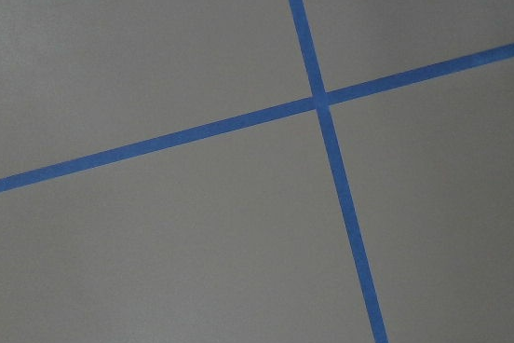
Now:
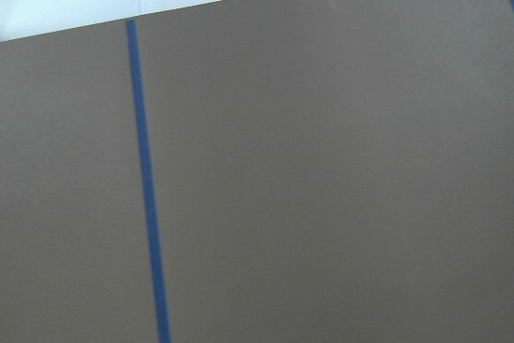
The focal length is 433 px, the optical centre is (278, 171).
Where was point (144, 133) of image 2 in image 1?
out of view
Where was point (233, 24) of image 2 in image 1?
out of view
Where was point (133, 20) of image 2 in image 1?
out of view
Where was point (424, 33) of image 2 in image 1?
out of view
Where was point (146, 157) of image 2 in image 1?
out of view
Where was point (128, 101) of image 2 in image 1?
out of view
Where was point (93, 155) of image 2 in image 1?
out of view
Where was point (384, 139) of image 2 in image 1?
out of view
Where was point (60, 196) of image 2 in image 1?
out of view
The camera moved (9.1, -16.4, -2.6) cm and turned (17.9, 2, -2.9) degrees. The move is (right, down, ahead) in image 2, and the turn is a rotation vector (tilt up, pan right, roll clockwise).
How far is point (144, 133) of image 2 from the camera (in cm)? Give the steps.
In image 1: out of view, so can't triangulate
Depth by eye ≈ 42.0 cm
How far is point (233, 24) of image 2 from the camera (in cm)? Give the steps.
In image 1: out of view, so can't triangulate
Depth by eye ≈ 44.9 cm
